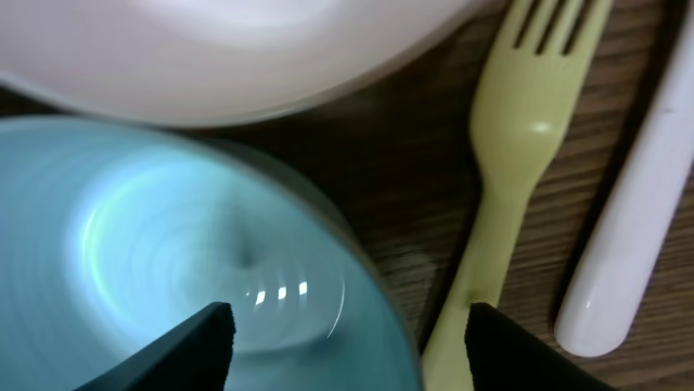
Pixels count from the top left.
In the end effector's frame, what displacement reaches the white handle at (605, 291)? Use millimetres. right: 80, up: 0, forward: 13
